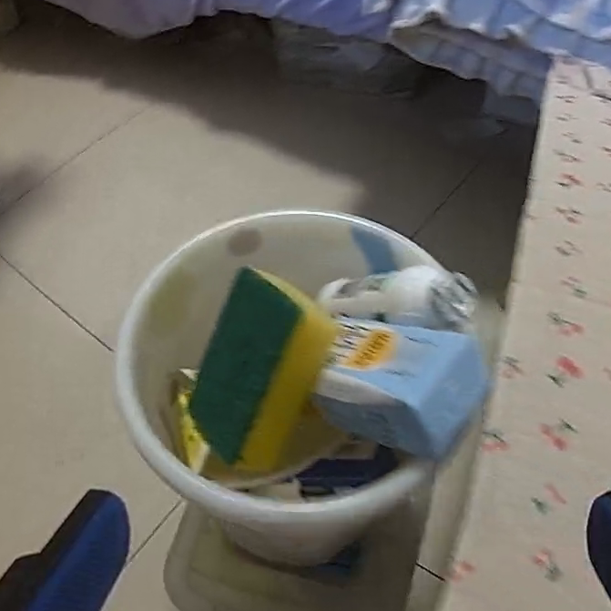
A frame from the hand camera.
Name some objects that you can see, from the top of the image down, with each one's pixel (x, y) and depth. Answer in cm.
- white bottle: [422, 296]; 26.6 cm
- white bucket: [168, 325]; 31.1 cm
- green yellow sponge: [269, 344]; 25.1 cm
- blue tissue pack: [414, 391]; 22.8 cm

